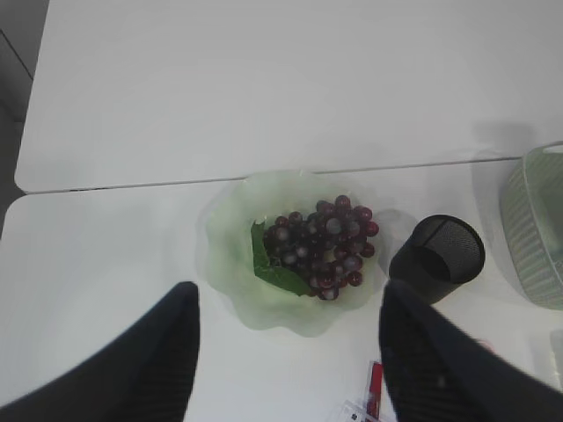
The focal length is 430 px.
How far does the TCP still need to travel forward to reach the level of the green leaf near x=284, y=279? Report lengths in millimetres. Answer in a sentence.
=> The forward distance from the fingertips along the tool axis to the green leaf near x=284, y=279 is 354 millimetres.
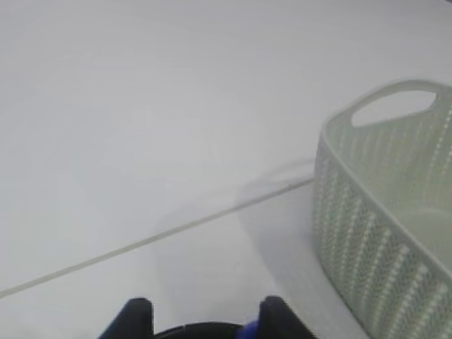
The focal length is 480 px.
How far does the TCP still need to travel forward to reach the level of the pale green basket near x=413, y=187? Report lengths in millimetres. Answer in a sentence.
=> The forward distance from the fingertips along the tool axis to the pale green basket near x=413, y=187 is 233 millimetres.
